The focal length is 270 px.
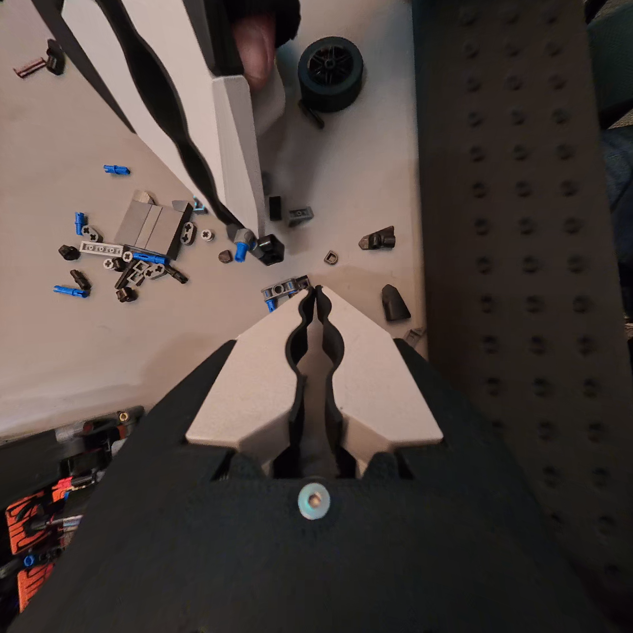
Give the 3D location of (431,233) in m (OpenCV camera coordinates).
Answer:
(0.069, -0.050, 0.160)

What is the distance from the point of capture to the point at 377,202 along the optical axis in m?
0.176

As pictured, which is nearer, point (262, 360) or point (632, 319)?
point (262, 360)

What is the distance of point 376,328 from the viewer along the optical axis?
0.101 m

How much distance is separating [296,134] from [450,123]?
99 millimetres

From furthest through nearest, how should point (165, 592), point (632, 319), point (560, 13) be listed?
point (632, 319), point (560, 13), point (165, 592)

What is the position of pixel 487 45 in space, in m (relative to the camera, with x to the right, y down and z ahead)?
(0.102, -0.161, 0.158)

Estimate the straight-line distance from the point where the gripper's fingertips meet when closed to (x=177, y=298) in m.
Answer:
0.100

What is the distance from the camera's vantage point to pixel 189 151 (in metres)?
0.115

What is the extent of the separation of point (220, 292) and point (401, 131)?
163 millimetres

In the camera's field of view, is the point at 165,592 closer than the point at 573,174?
Yes

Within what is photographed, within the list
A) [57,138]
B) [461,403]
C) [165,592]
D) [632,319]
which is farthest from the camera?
[632,319]

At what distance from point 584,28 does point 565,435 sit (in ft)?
0.754

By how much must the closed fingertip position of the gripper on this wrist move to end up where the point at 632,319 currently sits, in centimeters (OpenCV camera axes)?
(28.1, 1.8, 8.4)

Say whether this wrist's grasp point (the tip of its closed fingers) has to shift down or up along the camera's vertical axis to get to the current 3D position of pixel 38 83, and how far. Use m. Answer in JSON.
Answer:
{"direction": "up", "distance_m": 0.169}

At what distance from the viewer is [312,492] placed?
51 mm

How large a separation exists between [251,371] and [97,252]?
17.9cm

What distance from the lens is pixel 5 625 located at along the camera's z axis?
0.132 m

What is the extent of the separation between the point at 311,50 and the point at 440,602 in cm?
25.6

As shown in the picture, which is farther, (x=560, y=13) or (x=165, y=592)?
(x=560, y=13)

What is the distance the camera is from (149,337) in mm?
181

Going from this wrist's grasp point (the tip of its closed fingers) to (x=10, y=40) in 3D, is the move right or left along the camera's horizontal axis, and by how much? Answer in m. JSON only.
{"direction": "left", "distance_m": 0.250}

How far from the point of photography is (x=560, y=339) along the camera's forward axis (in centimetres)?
13.8

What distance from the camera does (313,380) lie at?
16.8 centimetres

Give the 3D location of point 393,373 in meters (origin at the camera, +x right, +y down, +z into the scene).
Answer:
(0.023, 0.017, 0.081)

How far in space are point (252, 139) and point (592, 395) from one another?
0.658ft

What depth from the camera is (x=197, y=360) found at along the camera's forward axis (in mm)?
176
